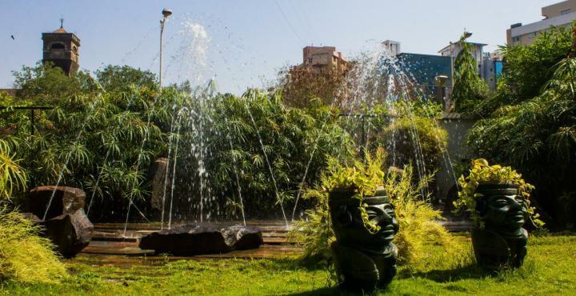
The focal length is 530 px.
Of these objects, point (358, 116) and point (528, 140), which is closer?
point (528, 140)

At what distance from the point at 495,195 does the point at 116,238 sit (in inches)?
197

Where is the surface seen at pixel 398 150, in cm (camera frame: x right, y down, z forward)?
(274, 7, 1316)

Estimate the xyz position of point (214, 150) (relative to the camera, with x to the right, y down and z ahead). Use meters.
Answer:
(-1.54, 0.06, 11.07)

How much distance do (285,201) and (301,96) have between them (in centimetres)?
1348

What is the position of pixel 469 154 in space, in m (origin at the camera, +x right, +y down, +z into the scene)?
(4.38, 0.16, 12.74)

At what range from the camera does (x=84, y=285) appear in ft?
14.9

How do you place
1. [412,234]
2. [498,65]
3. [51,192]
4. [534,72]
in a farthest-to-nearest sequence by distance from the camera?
1. [498,65]
2. [534,72]
3. [51,192]
4. [412,234]

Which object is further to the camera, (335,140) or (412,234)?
(335,140)

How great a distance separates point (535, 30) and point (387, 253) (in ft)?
211

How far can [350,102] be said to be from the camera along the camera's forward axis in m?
23.0

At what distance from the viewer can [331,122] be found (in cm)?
1198

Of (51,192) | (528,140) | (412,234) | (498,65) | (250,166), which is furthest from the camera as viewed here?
(498,65)

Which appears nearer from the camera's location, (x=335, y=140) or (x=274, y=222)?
(x=274, y=222)

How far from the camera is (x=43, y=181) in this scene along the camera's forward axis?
9.58 meters

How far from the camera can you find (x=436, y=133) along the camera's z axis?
43.0ft

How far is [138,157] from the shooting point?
10336mm

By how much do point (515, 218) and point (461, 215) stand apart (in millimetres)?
5358

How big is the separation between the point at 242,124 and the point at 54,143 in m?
3.68

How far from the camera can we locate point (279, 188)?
11.1 metres

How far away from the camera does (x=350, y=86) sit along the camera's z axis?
24.7m

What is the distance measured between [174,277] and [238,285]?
2.35 ft

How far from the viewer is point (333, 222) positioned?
4016mm
